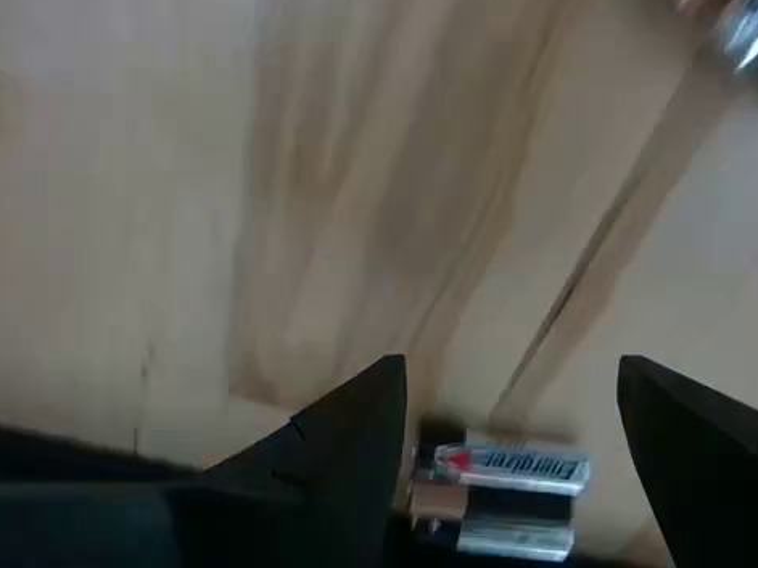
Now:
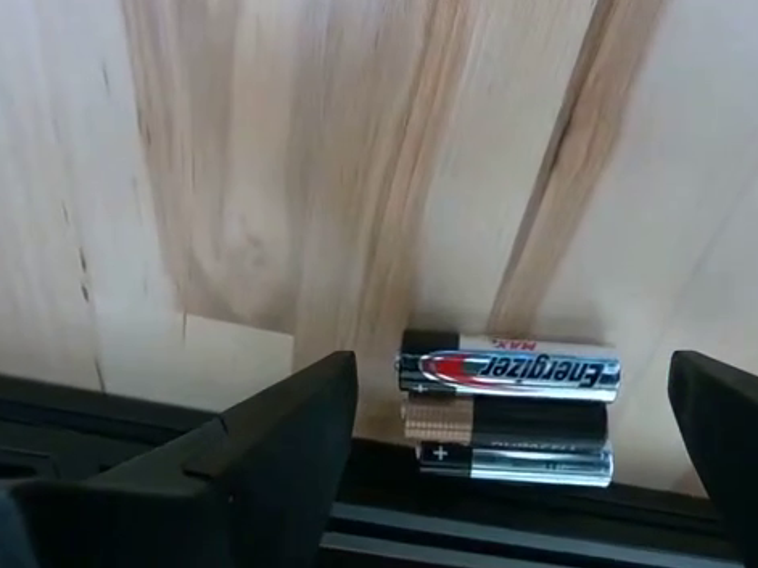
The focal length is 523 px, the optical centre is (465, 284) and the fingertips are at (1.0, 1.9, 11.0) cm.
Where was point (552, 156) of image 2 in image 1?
[557, 310]
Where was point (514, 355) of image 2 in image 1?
[510, 451]
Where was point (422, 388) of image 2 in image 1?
[432, 474]
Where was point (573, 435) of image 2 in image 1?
[546, 517]
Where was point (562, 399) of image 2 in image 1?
[539, 493]
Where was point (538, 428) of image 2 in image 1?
[518, 511]
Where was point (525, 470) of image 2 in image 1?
[502, 544]
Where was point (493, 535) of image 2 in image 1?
out of view
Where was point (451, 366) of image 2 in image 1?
[459, 458]
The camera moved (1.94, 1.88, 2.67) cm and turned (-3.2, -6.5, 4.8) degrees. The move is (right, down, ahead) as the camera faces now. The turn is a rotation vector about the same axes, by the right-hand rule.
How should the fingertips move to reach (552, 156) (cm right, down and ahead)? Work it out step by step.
Same point in image 1: (557, 310)
Lens distortion: small
Corrected for the turn = (557, 310) rotated by (3.2, 6.5, -4.8) degrees = (620, 271)
Parallax in y = 271 - 156 = 115 px
Pixels from centre = 271 - 284 = -13 px
Depth = (focal length * move down - pixels from centre * move ahead) / parallax = (523 * 1.88 - (-13) * 2.67) / 115 = (983.24 - (-34.71)) / 115 = 1017.95 / 115 = 8.9 cm
Right of the camera = (x - centre x) * depth / focal length = (552 - 465) * 8.9 / 523 = 1.5 cm
Down from the camera = (y - centre y) * depth / focal length = (156 - 284) * 8.9 / 523 = -2.2 cm
From the fingertips = (right, down, depth) - fingertips = (1.5, -2.2, 8.9) - (1.0, 1.9, 11.0) = (0.5, -4.1, -2.1) cm
Between the fingers? no
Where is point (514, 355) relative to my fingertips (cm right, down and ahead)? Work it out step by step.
Same point in image 1: (510, 451)
Lens distortion: small
Corrected for the turn = (510, 451) rotated by (3.2, 6.5, -4.8) degrees = (582, 415)
Parallax in x = 582 - 514 = 68 px
Pixels from centre = 582 - 465 = 117 px
Depth = (focal length * move right - pixels from centre * move ahead) / parallax = (523 * 1.94 - 117 * 2.67) / 68 = (1014.62 - 312.39) / 68 = 702.23 / 68 = 10.3 cm
Right of the camera = (x - centre x) * depth / focal length = (514 - 465) * 10.3 / 523 = 1.0 cm
Down from the camera = (y - centre y) * depth / focal length = (355 - 284) * 10.3 / 523 = 1.4 cm
From the fingertips = (right, down, depth) - fingertips = (1.0, 1.4, 10.3) - (1.0, 1.9, 11.0) = (0.0, -0.5, -0.7) cm
Between the fingers? yes
